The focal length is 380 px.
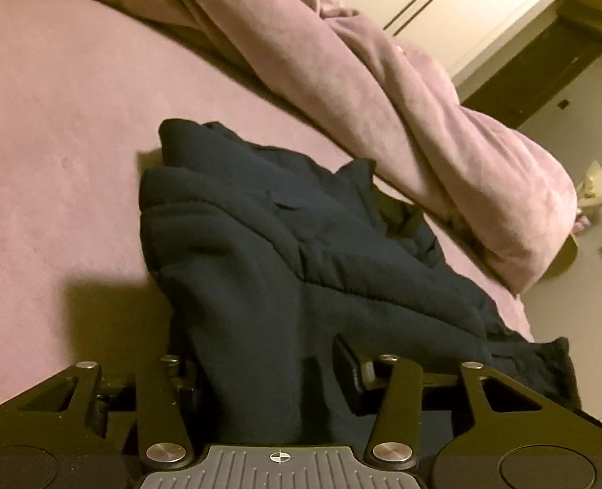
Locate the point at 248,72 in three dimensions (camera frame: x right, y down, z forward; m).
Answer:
(-0.070, -0.239, 0.490)

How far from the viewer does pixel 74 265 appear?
0.19 meters

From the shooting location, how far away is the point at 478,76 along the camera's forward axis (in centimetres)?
324.6

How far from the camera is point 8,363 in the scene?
0.437 feet

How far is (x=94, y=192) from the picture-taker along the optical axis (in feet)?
0.74

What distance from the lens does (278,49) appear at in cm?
43.9

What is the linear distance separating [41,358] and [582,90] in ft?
11.17

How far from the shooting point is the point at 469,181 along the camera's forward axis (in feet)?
1.89

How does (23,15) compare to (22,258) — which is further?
(23,15)

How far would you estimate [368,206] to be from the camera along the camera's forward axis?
39.1cm

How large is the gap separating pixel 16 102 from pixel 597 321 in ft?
7.64

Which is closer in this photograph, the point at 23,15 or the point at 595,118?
the point at 23,15

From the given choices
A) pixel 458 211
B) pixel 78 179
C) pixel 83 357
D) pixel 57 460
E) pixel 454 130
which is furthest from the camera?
pixel 458 211

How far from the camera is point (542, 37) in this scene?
9.259 feet

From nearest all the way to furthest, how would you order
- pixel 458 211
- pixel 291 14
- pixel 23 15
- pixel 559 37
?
pixel 23 15 → pixel 291 14 → pixel 458 211 → pixel 559 37

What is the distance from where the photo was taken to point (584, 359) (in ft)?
5.07

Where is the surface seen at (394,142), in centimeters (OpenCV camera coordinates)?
(14.0, -15.2, 54.8)

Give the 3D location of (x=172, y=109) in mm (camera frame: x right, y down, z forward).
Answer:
(-123, -131, 338)

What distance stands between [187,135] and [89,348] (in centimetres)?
14.2

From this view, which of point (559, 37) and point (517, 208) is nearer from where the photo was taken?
point (517, 208)

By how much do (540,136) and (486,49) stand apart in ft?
3.79

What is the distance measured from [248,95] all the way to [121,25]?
0.19 m

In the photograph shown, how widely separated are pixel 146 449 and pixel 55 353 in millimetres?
133
